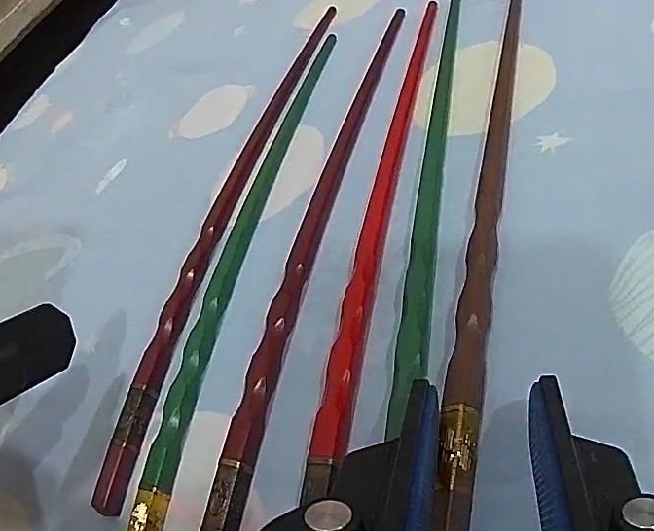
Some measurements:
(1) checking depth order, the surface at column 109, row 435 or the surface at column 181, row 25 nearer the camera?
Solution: The surface at column 109, row 435, it seems.
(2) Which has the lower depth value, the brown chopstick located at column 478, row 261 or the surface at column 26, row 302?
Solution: The brown chopstick located at column 478, row 261 is the nearer one.
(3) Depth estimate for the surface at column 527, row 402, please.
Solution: I'd estimate 12.6 centimeters.
